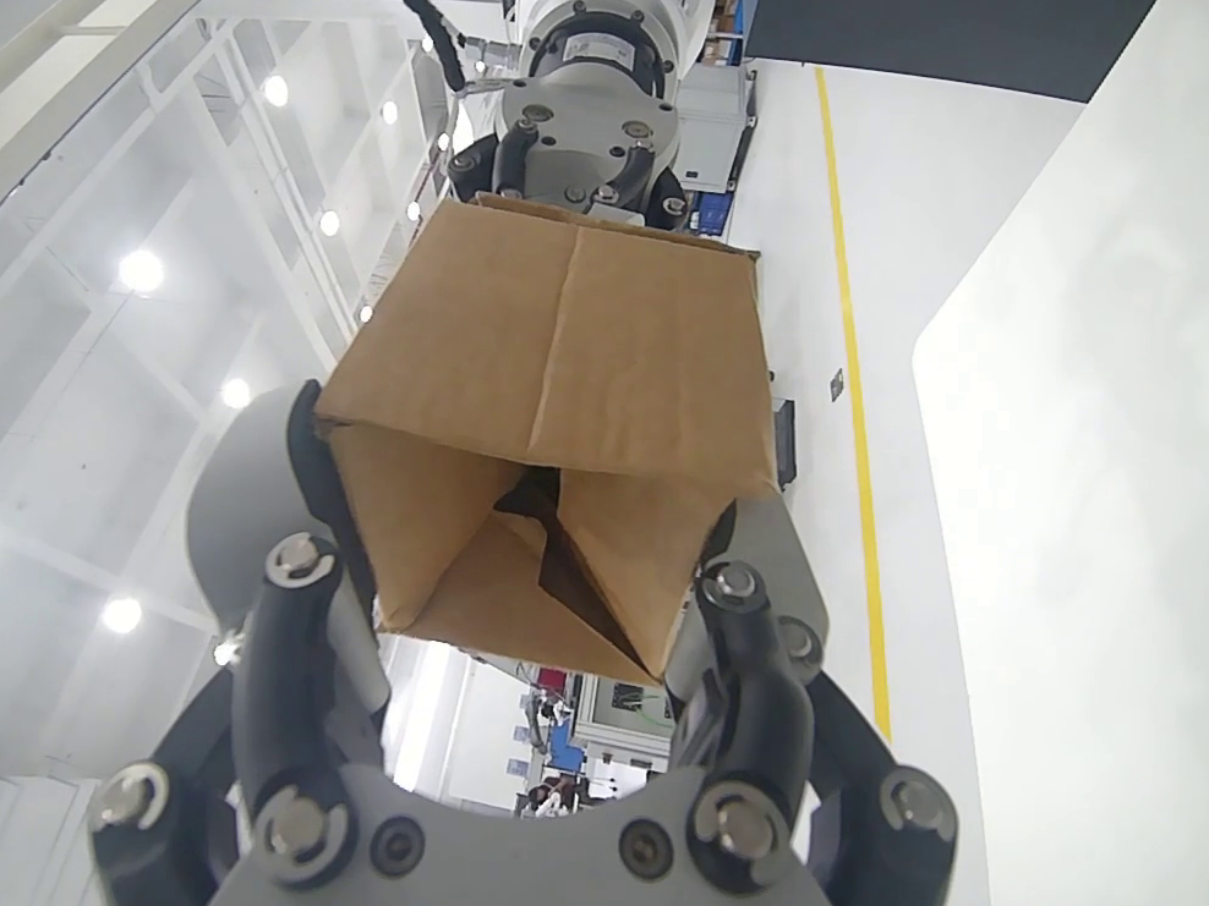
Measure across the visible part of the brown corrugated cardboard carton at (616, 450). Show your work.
Physical size ≈ 7.8 cm
Endpoints: (326, 389), (775, 484)
Size in pixels = sqrt((775 - 326)^2 + (484 - 389)^2) = 459 px
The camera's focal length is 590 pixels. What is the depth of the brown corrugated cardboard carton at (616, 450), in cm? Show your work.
Distance = focal length * physical size / size in pixels = 590 * 7.8 / 459 = 10.0 cm
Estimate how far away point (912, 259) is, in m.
2.09
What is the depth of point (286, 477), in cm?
9.2
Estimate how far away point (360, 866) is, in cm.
5.7
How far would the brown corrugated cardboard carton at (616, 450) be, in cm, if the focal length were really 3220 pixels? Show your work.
Distance = focal length * physical size / size in pixels = 3220 * 7.8 / 459 = 54.7 cm
